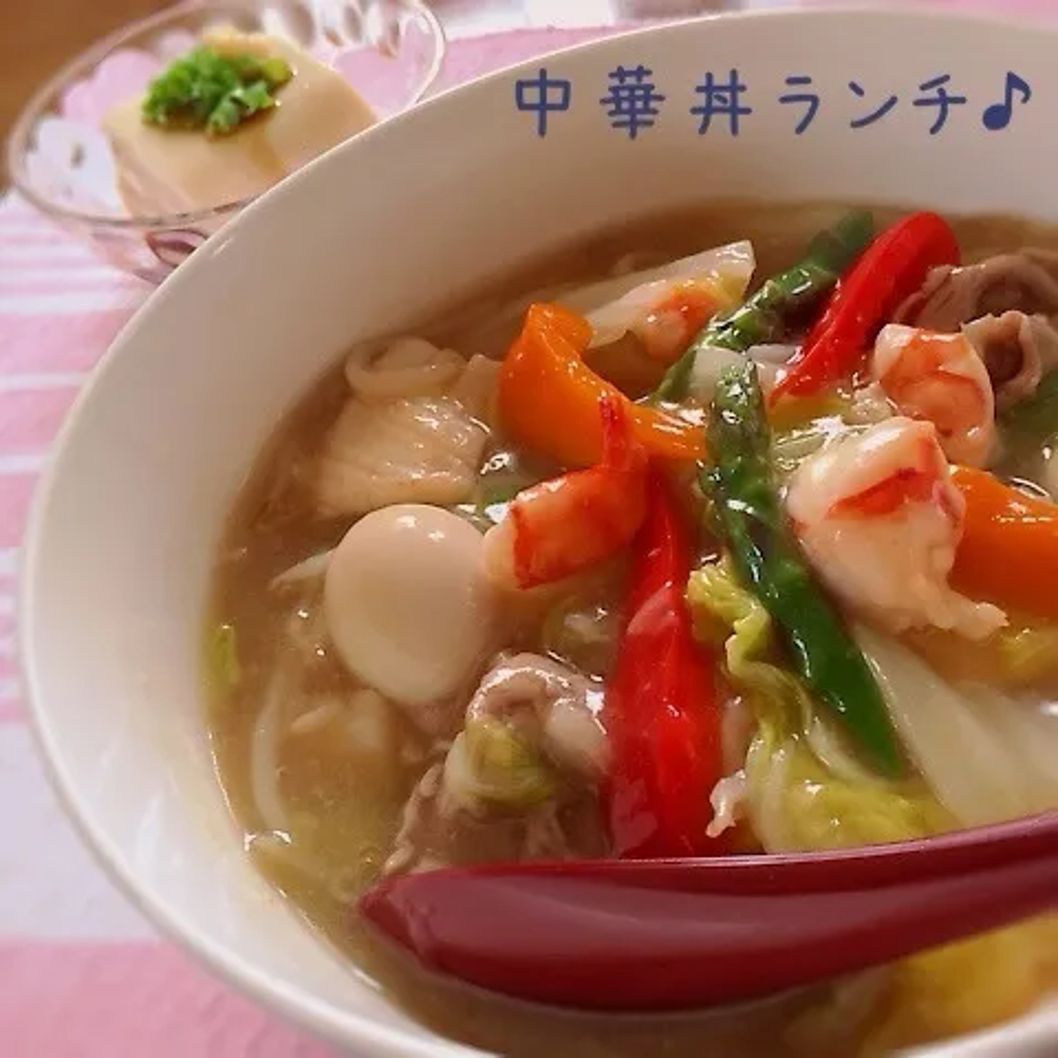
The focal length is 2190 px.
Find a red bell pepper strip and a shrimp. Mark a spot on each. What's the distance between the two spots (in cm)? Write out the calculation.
Red bell pepper strip: at (664, 699), depth ~ 33.2 cm
Shrimp: at (887, 527), depth ~ 33.1 cm
Gap in the image plane ~ 4.3 cm
Depth gap = 33.2 - 33.1 = 0.1 cm
Straight-line distance = sqrt(gap in the image plane**2 + depth gap**2) = sqrt(4.3**2 + 0.1**2) = 4.3 cm
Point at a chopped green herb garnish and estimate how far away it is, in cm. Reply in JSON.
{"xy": [214, 91], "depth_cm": 50.1}
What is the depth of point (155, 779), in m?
0.334
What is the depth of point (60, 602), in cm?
33.8
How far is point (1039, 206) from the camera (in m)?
0.415
